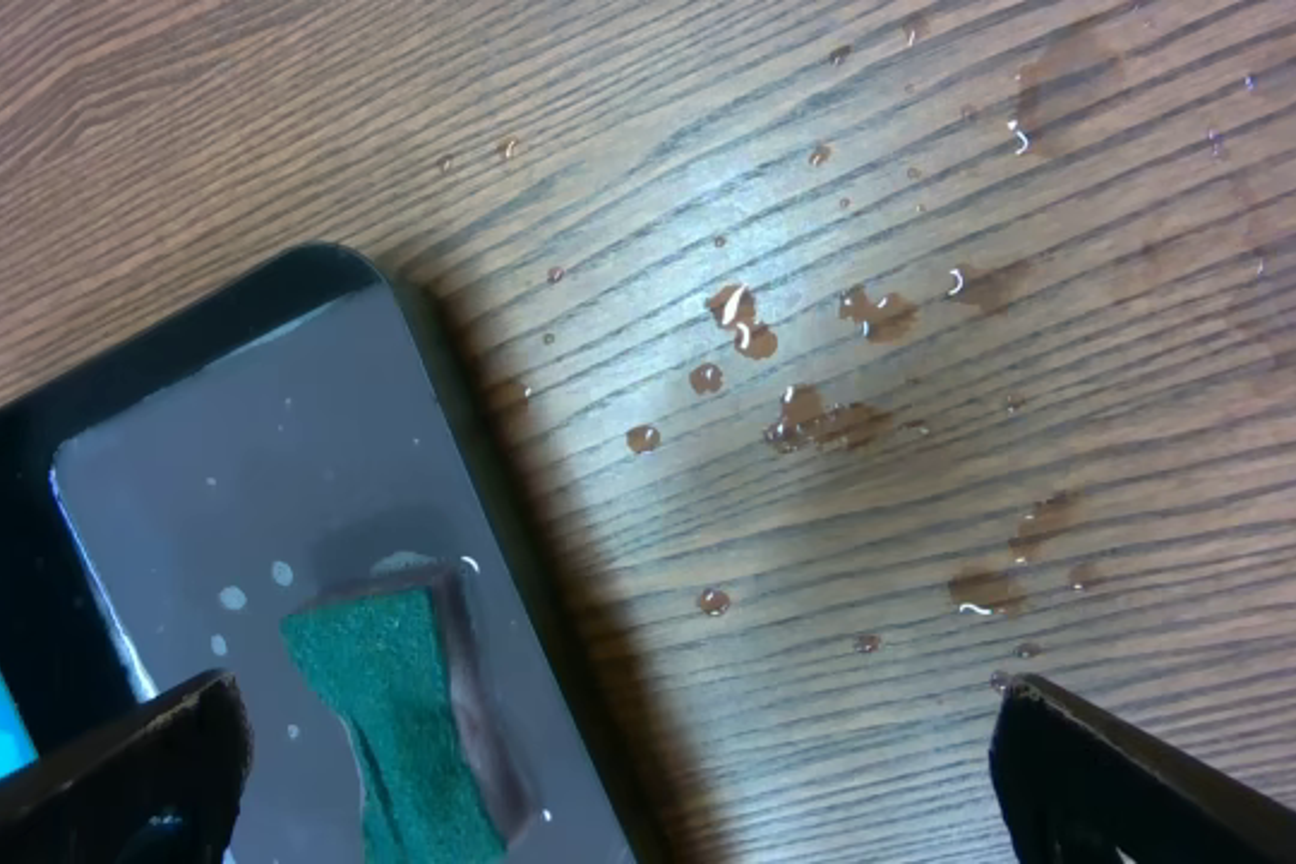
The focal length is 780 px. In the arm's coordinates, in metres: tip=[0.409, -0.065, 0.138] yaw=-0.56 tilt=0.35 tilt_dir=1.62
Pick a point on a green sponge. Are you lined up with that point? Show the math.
Green sponge: at (366, 637)
Spot straight below the gripper: (717, 479)
Error right in the picture: about -0.111 m
Error up in the picture: about -0.055 m
Picture right, in the arm's axes = (cos(yaw), sin(yaw)) = (cos(-0.56), sin(-0.56)) = (0.847, -0.531)
Picture up, in the arm's axes = (-sin(yaw), cos(yaw)) = (0.531, 0.847)
Move = error right * picture right + error up * picture up = -0.111 * (0.847, -0.531) + (-0.055) * (0.531, 0.847) = (-0.123, 0.012) m
Goal = tip + move = (0.409, -0.065) + (-0.123, 0.012) = (0.286, -0.053) m
Distance to move = sqrt((-0.123)^2 + 0.012^2) = 0.124 m
Lined up (within 0.02 m)? 0.124 >= 0.02, so no
